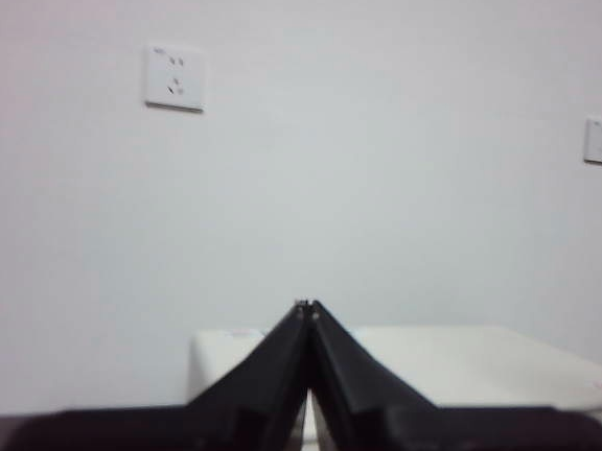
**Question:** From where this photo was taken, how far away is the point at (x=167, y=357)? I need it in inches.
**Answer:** About 30 inches.

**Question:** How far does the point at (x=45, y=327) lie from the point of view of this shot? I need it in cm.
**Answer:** About 70 centimeters.

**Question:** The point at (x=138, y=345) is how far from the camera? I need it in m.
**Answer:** About 0.74 meters.

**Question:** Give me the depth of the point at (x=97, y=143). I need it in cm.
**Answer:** About 71 centimeters.

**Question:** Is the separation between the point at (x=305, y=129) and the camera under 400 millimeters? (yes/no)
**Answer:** No.

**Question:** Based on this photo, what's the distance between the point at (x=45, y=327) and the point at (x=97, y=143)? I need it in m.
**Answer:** About 0.28 meters.

